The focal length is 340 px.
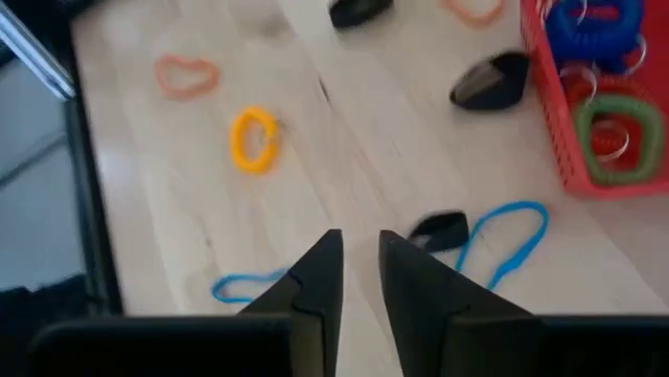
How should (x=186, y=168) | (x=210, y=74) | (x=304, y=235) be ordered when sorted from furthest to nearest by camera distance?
(x=210, y=74) → (x=186, y=168) → (x=304, y=235)

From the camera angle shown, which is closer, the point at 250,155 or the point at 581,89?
the point at 581,89

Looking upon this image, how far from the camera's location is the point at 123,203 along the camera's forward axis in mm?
310

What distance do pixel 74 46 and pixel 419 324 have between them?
0.508 meters

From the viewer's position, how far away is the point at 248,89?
0.301 meters

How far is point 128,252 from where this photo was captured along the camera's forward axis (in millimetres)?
293

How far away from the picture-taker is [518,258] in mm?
200

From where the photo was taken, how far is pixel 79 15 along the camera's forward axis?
415 millimetres

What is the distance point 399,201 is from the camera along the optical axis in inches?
9.14

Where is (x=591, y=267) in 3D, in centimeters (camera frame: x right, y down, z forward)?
(14.5, 4.6, 18.9)

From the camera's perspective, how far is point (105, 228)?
0.310m

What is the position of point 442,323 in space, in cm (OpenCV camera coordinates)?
(2.0, 2.5, 6.3)

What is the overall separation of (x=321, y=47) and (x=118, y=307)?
27.7 cm

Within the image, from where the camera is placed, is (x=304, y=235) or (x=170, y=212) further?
(x=170, y=212)

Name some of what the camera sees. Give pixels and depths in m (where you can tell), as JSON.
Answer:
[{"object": "yellow coiled ring", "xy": [253, 139]}, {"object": "small black clip", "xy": [439, 227], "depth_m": 0.201}, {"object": "red plastic mesh basket", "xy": [544, 115]}]

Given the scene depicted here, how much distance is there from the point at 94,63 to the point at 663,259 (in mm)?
524

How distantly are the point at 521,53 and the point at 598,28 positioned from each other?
0.129 feet

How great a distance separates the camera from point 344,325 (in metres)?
0.221
